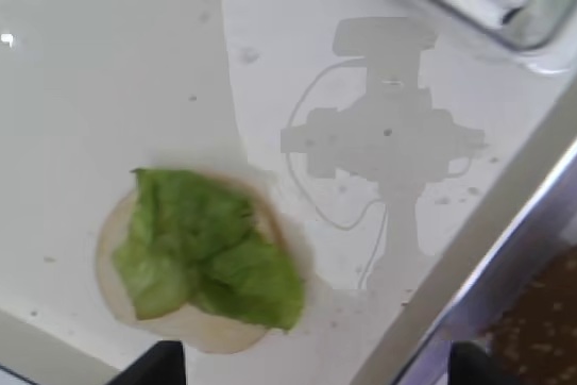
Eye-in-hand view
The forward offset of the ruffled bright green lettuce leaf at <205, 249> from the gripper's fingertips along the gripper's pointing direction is 10.1 centimetres.
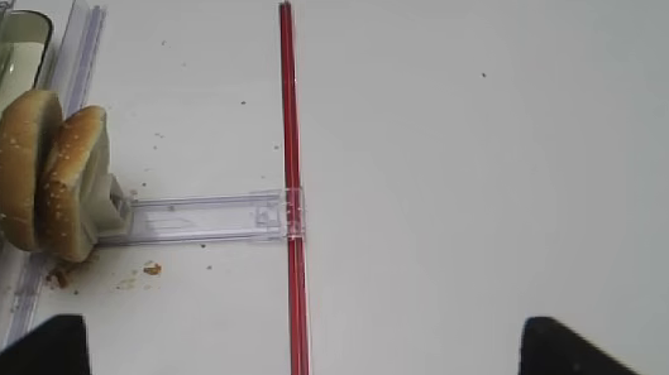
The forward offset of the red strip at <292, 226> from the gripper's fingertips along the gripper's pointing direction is 26.8 centimetres.
